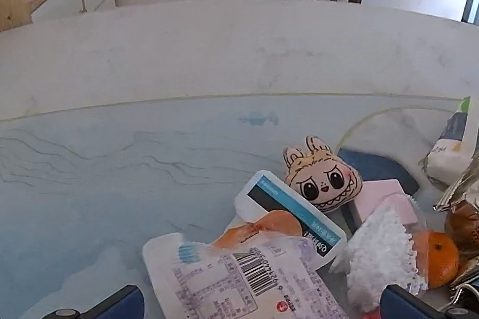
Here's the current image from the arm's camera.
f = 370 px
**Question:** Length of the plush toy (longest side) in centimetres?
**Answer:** 5.7 centimeters

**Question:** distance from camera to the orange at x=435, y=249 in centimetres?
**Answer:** 20.4 centimeters

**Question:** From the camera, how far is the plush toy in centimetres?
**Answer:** 23.9 centimeters

